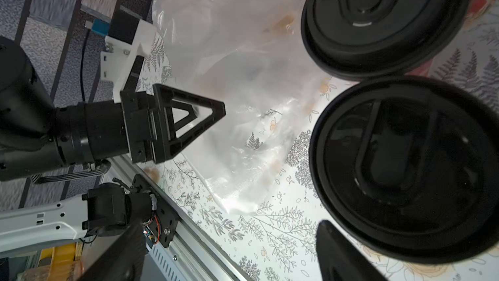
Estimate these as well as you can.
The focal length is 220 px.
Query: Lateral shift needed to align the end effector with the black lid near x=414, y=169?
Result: 0.088m to the right
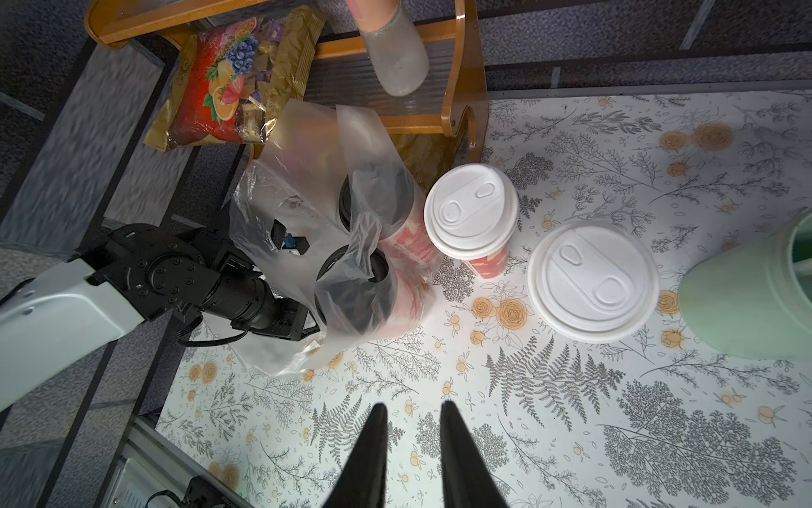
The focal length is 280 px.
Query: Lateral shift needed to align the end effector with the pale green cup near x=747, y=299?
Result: 0.280m to the right
